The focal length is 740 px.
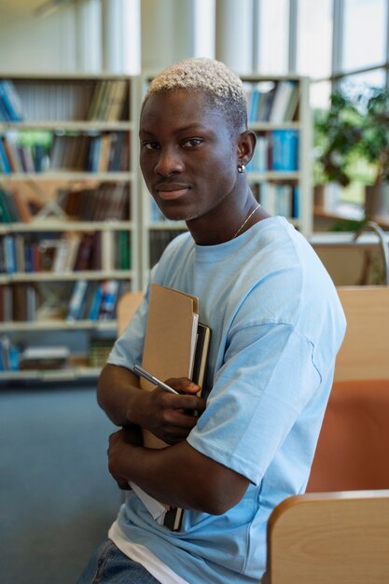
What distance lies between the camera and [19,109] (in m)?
4.30

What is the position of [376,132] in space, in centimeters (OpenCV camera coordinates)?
(135, -119, 554)

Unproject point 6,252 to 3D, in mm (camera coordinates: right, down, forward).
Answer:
(-1098, -232, 4359)

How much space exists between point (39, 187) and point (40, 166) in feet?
0.95

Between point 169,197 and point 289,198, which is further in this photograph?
point 289,198

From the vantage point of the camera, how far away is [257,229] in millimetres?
1175

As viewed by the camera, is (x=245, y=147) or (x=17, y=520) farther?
(x=17, y=520)

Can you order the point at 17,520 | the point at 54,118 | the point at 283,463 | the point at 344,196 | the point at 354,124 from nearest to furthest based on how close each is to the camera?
the point at 283,463 < the point at 17,520 < the point at 54,118 < the point at 354,124 < the point at 344,196

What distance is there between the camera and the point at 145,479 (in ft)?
3.62

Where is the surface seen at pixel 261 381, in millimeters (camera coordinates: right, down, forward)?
(90, 119, 994)

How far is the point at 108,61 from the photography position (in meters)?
11.5

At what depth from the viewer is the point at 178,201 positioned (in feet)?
3.75

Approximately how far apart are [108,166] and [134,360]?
3.11 meters

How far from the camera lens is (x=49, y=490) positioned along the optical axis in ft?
9.94

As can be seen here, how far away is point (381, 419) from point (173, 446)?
0.58 meters

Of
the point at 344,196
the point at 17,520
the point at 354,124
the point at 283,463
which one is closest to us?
the point at 283,463

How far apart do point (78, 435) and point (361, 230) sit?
74.2 inches

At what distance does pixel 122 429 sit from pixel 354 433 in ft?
1.59

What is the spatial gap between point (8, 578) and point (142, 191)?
255cm

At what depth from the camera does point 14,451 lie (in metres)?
3.45

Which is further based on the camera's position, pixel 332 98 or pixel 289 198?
pixel 332 98

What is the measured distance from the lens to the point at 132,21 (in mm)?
12047

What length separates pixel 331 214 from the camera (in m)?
7.18
